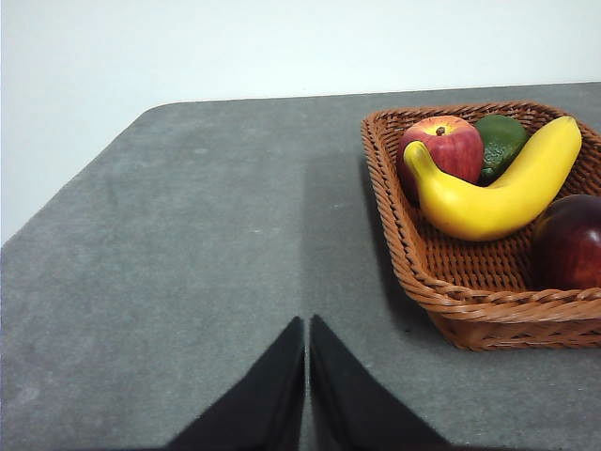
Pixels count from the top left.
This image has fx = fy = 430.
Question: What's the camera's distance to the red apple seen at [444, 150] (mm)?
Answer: Roughly 330 mm from the viewpoint.

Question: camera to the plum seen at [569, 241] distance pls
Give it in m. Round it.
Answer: Depth: 0.25 m.

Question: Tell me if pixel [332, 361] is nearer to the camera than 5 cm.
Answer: no

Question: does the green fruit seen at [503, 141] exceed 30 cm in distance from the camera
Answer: yes

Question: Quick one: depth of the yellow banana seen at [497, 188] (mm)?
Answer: It's 310 mm away.

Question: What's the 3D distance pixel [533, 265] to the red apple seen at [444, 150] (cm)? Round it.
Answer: approx 11 cm

